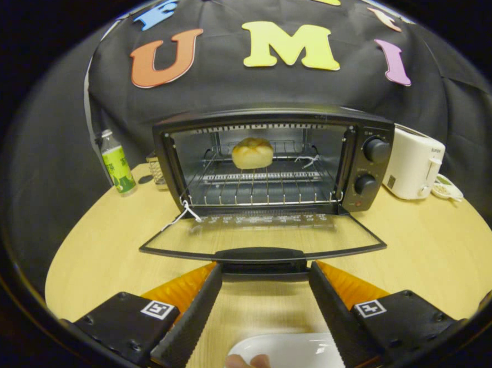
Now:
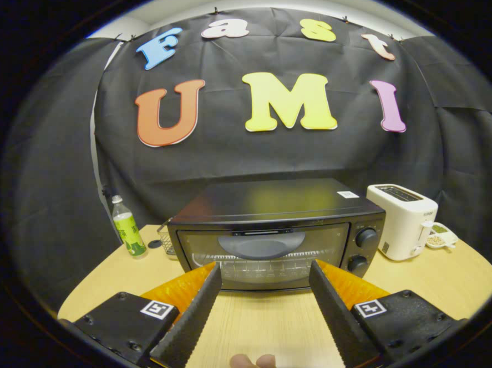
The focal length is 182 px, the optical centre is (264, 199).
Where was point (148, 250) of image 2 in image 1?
[137, 186]
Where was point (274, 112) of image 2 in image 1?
[274, 51]
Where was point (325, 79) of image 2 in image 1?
[328, 31]
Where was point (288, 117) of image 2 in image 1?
[288, 56]
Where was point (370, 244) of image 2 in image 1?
[380, 157]
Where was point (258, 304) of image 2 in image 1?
[251, 229]
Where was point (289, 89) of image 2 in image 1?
[291, 35]
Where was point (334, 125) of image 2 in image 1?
[336, 67]
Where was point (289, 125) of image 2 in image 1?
[290, 62]
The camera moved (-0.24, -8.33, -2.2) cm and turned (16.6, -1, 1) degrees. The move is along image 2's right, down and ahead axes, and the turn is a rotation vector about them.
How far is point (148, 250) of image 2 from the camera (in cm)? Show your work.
Same point in image 1: (137, 186)
Lens distortion: too large to triangulate
Estimated depth ≈ 44.0 cm
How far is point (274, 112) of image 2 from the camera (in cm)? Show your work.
Same point in image 1: (274, 51)
Lens distortion: too large to triangulate
Estimated depth ≈ 58.0 cm
